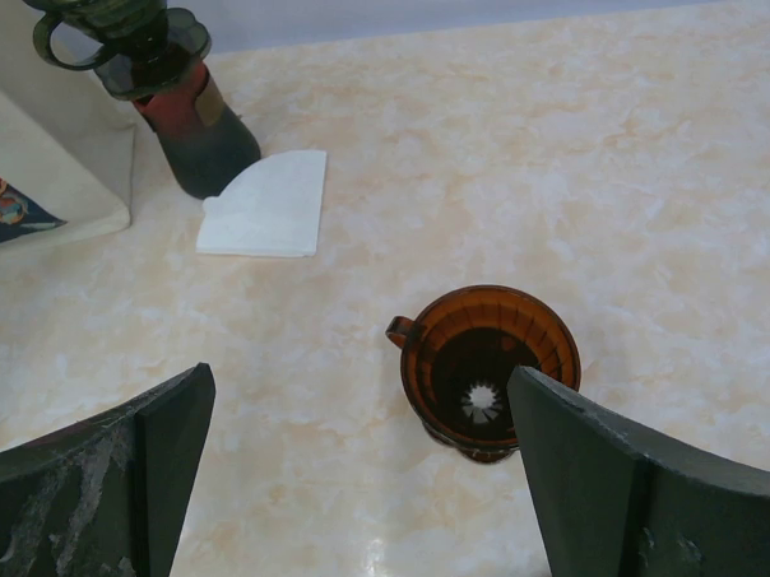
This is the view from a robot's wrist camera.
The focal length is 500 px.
Which way should the camera turn, left or right, for the dark red holder near (208,126) to leave the frame before whatever is at the centre of the current view does?
=> right
On a round trip from its current spot to the amber dripper and back, does the gripper's outbound leg head left in the camera view?
=> no
If you kept only the pixel columns with index below width / 2, would the part of the dark red holder near (208,126) still be visible?
=> yes
